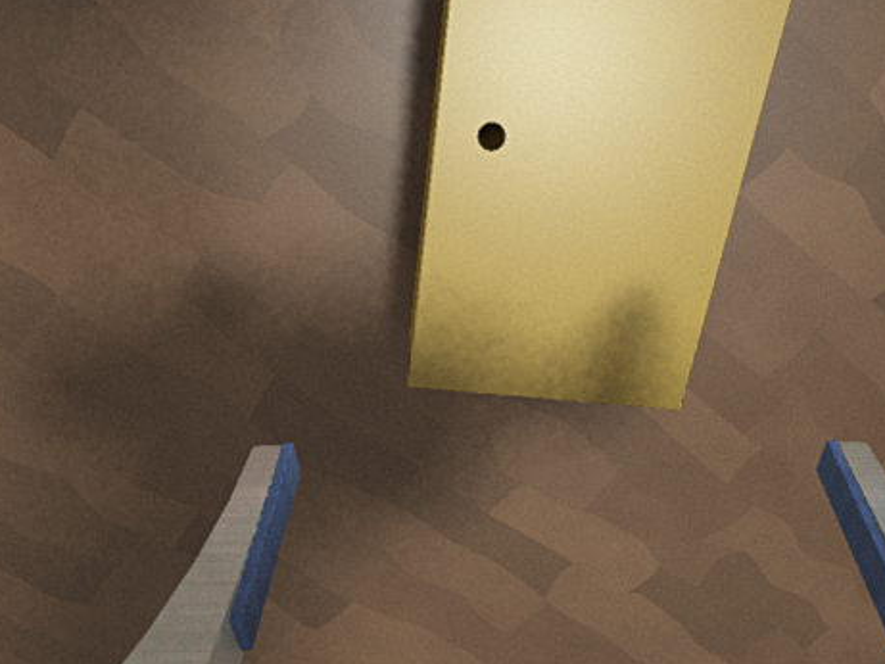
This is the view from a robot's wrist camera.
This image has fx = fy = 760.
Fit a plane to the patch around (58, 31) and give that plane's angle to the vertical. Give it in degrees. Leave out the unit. 90
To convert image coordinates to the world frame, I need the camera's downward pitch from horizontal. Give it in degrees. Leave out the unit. 67
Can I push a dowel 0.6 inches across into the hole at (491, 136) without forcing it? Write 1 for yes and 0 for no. 0
